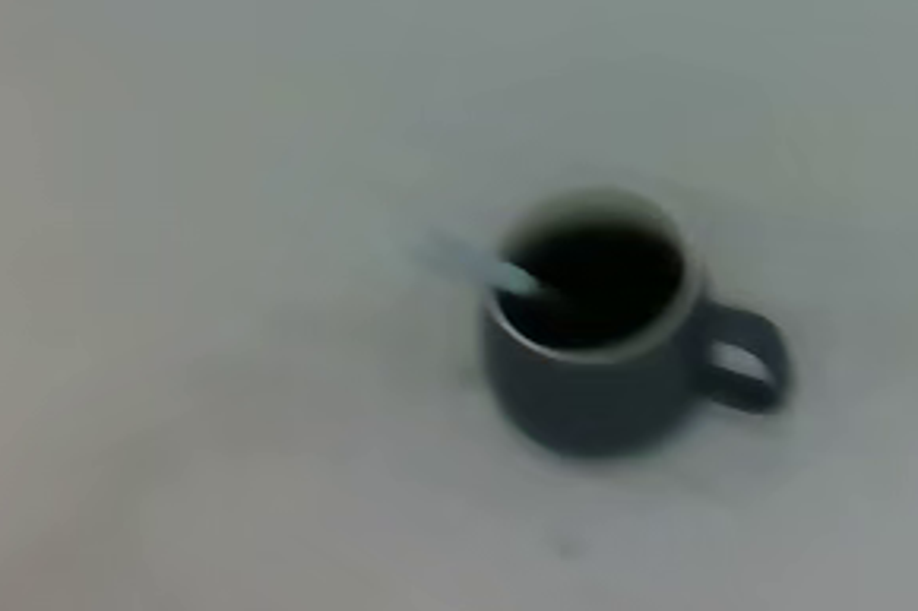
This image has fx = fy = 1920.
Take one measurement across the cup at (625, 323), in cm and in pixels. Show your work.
True span ≈ 10.0 cm
Edges: (589, 194), (658, 437)
Span in the image = √((658 − 589)² + (437 − 194)²) = 253 px
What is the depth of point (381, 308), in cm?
79.6
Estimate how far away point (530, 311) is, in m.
0.729
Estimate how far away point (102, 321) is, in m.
0.799
